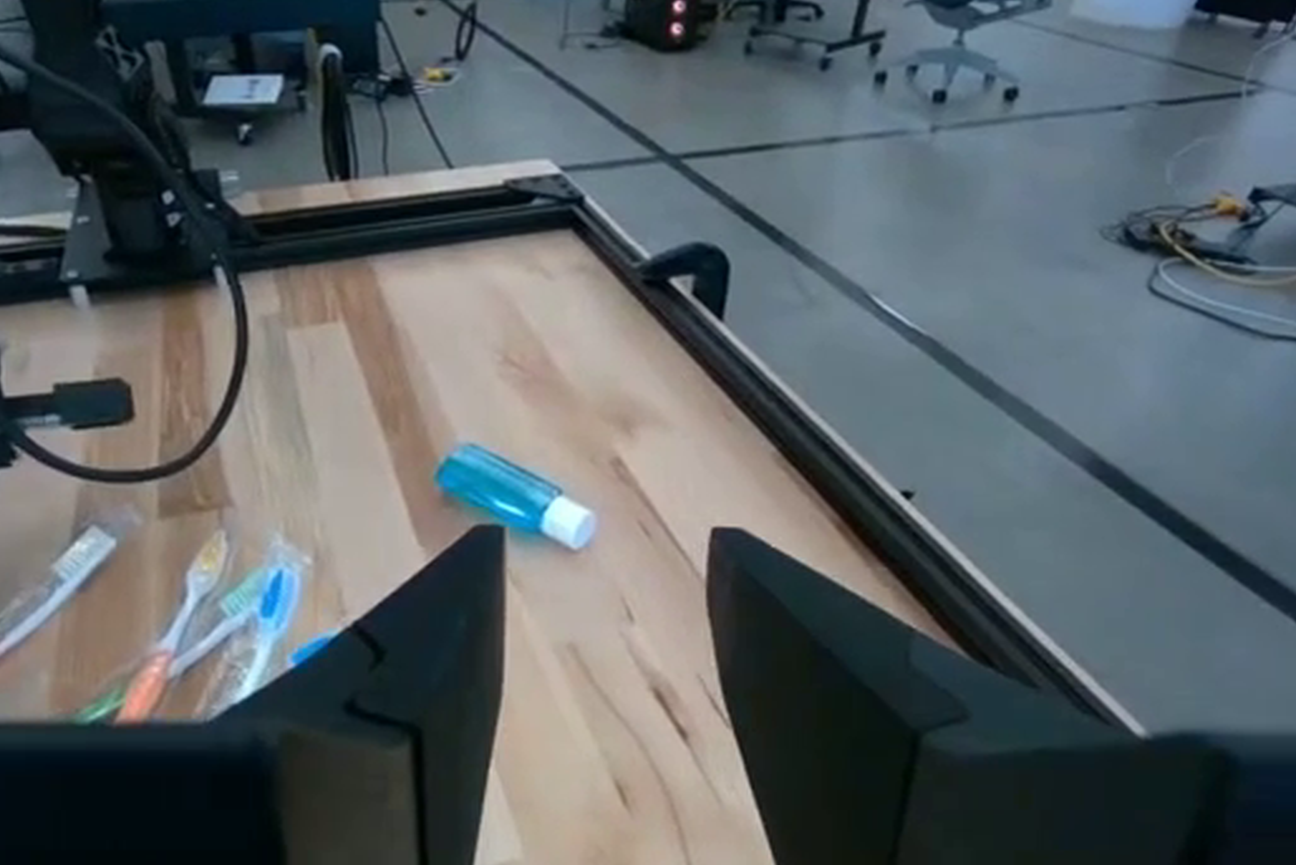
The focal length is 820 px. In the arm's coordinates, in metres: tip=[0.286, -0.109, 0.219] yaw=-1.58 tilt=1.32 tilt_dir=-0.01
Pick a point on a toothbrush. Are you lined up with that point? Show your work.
Toothbrush: at (144, 689)
Spot straight below the gripper: below the image
Error right in the image ≈ -0.173 m
Error up in the image ≈ 0.143 m
Image right, in the arm's axes = (cos(yaw), sin(yaw)) = (cos(-1.58), sin(-1.58)) = (-0.009, -1.000)
Image up, in the arm's axes = (-sin(yaw), cos(yaw)) = (1.000, -0.009)
Move = error right · image right + error up · image up = -0.173 · (-0.009, -1.000) + 0.143 · (1.000, -0.009) = (0.145, 0.172) m
Target = tip + move = (0.286, -0.109) + (0.145, 0.172) = (0.431, 0.063) m
Distance to move = √(0.145² + 0.172²) = 0.225 m
Lined up (within 0.02 m)? 0.225 ≥ 0.02, so no
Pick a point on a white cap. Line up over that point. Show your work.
White cap: at (566, 520)
Spot straight below the gripper: below the image
Error right in the image ≈ 0.012 m
Error up in the image ≈ 0.241 m
Image right, in the arm's axes = (cos(yaw), sin(yaw)) = (cos(-1.58), sin(-1.58)) = (-0.009, -1.000)
Image up, in the arm's axes = (-sin(yaw), cos(yaw)) = (1.000, -0.009)
Move = error right · image right + error up · image up = 0.012 · (-0.009, -1.000) + 0.241 · (1.000, -0.009) = (0.241, -0.014) m
Target = tip + move = (0.286, -0.109) + (0.241, -0.014) = (0.527, -0.123) m
Distance to move = √(0.241² + (-0.014)²) = 0.241 m
Lined up already (within 0.02 m)? 0.241 ≥ 0.02, so no
